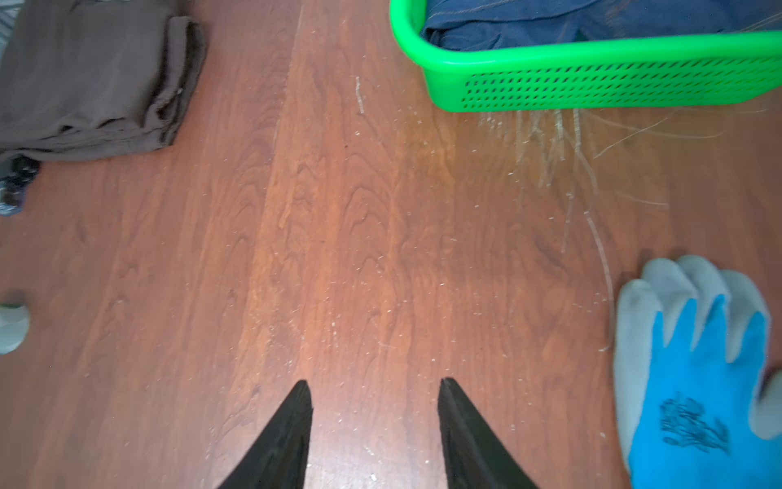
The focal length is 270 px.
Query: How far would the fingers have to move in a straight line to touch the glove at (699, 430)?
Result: 255 mm.
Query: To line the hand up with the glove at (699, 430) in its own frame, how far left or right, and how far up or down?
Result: 223 mm right, 109 mm down.
